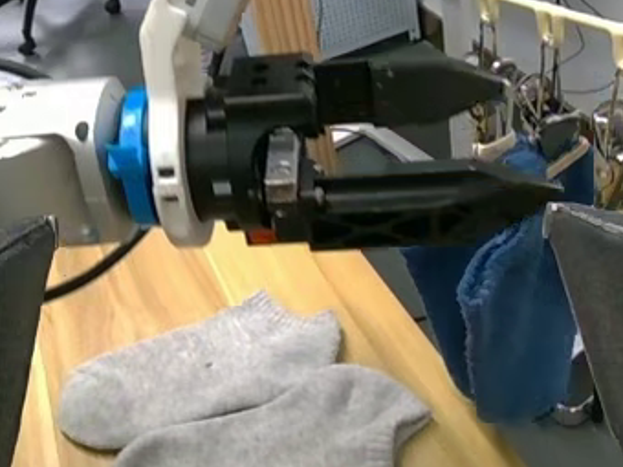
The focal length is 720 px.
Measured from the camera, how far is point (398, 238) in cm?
23.8

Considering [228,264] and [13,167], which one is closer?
[13,167]

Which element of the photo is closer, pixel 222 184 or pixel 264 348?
pixel 222 184

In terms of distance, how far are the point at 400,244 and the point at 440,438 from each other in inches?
8.02

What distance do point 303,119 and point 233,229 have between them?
4.6 centimetres

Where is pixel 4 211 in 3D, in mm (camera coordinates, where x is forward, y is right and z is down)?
(223, -99, -7)

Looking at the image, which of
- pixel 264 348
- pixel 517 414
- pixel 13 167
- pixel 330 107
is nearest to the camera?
pixel 13 167

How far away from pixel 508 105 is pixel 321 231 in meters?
0.100

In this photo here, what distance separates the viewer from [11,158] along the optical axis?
21.3 cm

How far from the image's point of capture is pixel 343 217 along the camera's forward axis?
230 mm

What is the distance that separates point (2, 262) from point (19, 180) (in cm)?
14.8

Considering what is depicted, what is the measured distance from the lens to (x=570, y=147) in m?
0.266

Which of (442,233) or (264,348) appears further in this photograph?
(264,348)

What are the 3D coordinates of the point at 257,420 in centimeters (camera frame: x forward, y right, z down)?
(42.7, -3.2, 10.7)

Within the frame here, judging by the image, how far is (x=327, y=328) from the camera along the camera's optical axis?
0.464 m

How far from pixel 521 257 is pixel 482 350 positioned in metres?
0.065

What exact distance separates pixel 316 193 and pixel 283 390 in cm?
24.0

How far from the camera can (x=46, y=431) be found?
452mm

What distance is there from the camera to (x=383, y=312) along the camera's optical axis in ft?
1.562

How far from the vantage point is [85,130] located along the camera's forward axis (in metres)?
0.223

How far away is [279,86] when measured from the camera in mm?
231

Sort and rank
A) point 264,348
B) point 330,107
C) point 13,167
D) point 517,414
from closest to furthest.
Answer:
point 13,167, point 330,107, point 517,414, point 264,348

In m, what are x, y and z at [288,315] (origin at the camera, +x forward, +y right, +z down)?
(0.478, -0.016, 0.053)
